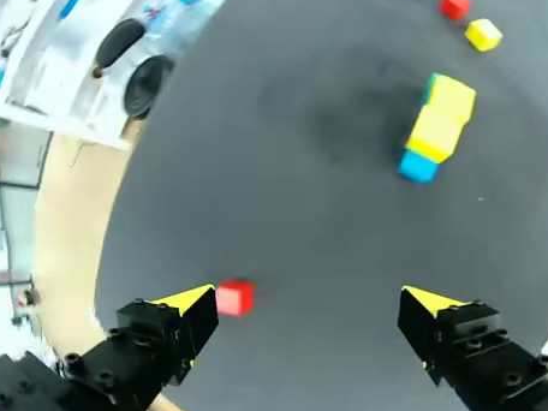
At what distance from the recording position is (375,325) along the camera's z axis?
0.235 metres

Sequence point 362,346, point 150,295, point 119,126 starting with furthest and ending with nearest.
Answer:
1. point 119,126
2. point 150,295
3. point 362,346

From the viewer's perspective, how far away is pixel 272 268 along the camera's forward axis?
27.7 cm

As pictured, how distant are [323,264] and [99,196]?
190.7 cm

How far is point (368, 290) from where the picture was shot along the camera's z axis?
240 mm

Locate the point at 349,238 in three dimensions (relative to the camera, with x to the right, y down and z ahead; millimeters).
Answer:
(76, 34, 250)

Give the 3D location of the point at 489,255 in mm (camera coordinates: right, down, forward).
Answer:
(227, 57, 193)

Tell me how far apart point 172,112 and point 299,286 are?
0.976 ft

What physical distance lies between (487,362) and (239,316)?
0.936ft

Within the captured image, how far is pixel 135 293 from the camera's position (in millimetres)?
357

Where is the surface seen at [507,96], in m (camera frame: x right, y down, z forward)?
(0.276, -0.132, 0.184)

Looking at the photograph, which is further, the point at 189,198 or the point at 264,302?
the point at 189,198

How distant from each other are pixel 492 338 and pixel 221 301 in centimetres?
25.8

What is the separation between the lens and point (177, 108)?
335 mm

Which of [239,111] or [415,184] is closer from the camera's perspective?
[415,184]

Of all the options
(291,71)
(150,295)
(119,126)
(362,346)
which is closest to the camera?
(362,346)

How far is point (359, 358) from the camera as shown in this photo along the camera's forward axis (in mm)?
238

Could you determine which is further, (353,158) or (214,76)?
(214,76)

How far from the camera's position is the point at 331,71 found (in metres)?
0.262

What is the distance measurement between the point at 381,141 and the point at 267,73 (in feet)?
0.540

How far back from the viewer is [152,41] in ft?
3.198

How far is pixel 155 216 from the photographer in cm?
33.9

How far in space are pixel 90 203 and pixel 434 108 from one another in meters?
2.156
